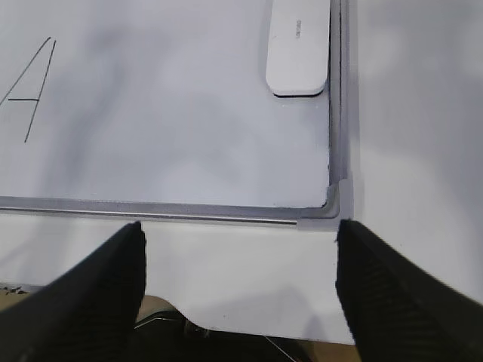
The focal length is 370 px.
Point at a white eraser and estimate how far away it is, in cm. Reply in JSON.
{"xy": [297, 59], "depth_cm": 38.1}
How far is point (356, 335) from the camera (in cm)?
10.4
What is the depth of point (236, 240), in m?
0.354
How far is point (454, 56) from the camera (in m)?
0.375
